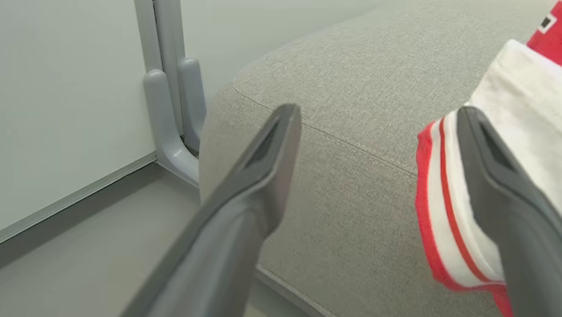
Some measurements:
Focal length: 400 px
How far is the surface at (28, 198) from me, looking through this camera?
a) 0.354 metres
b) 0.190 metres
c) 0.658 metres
c
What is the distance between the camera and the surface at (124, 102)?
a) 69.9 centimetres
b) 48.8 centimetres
a
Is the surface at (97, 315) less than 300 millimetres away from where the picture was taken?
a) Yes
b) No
b
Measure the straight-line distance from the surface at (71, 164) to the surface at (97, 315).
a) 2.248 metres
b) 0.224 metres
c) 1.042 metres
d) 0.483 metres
b
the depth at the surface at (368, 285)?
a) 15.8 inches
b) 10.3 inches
a
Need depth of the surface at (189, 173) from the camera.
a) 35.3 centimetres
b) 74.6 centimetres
b
